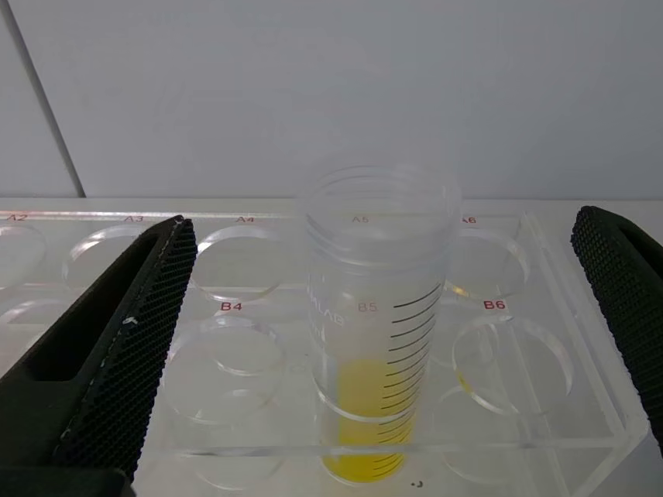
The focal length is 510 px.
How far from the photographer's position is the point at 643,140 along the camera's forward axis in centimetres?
26.7

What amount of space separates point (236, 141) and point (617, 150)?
20.6cm

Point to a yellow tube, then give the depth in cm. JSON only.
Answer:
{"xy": [376, 318], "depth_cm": 9.6}

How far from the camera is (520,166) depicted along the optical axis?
0.277 metres

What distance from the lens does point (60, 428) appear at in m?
0.068

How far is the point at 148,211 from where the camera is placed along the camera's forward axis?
0.906 ft

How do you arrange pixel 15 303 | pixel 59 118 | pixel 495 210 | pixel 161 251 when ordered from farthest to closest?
1. pixel 495 210
2. pixel 59 118
3. pixel 15 303
4. pixel 161 251

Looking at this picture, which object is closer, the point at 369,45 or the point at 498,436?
the point at 498,436

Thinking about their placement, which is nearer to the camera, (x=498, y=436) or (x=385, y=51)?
(x=498, y=436)

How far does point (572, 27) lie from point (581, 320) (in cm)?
13.3

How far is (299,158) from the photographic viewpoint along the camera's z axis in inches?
10.63

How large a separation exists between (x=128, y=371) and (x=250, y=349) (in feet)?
0.385

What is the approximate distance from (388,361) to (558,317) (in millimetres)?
152

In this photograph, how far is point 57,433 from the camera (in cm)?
6.8

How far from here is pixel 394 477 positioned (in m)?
0.168

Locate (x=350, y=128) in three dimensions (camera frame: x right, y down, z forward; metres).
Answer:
(0.010, -0.061, 0.258)

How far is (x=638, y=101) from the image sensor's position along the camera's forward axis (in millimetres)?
251

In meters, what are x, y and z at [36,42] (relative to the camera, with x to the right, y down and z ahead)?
(-0.130, -0.091, 0.224)
